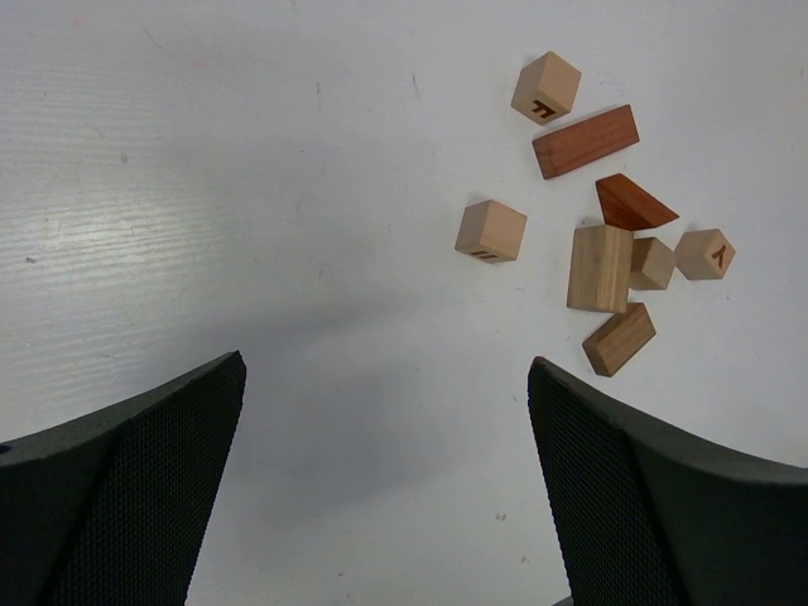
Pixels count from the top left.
If the box drawn around the small cube located at (493, 227) is expanded until it covers the tan cube located at (705, 253) too, which vertical edge of the box stays where it was, the right or left one? Answer: Left.
In image coordinates where x increases rightward, what sign, negative or positive, does the horizontal displacement from the tan cube located at (705, 253) to the small cube located at (493, 227) have? Answer: Negative.
